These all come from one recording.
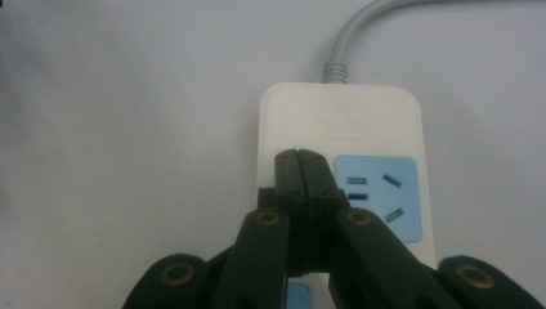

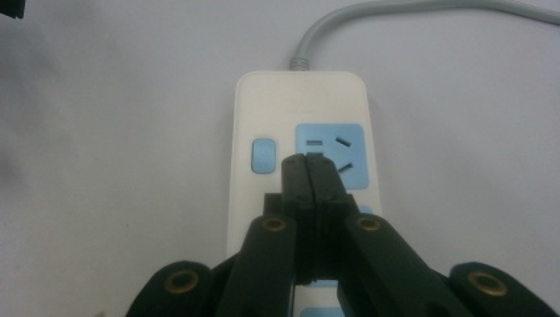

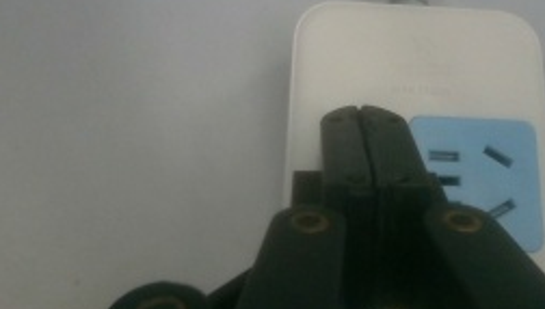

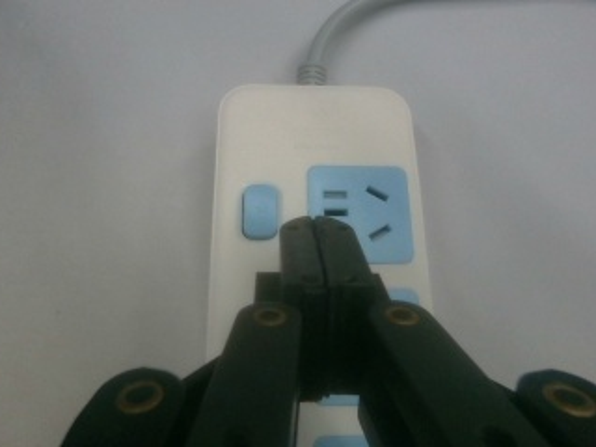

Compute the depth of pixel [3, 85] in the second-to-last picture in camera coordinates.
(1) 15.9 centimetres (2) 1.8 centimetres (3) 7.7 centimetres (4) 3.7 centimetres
(1)
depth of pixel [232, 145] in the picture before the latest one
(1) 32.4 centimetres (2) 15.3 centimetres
(2)
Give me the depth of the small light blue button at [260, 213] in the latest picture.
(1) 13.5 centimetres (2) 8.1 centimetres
(1)
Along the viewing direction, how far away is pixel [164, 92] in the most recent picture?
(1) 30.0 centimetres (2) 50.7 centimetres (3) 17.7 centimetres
(3)
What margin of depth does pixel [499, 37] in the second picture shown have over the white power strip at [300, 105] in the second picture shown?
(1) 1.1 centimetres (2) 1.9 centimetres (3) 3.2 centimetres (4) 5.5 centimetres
(4)
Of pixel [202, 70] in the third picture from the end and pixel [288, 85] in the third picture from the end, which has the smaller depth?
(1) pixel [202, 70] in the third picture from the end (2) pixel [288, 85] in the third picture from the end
(2)
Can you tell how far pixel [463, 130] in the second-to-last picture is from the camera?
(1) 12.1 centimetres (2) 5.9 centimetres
(1)
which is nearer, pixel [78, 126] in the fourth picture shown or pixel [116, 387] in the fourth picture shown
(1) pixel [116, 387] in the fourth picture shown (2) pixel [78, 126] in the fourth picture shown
(1)
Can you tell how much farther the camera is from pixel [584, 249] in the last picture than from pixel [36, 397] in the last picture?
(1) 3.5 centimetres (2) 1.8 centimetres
(1)
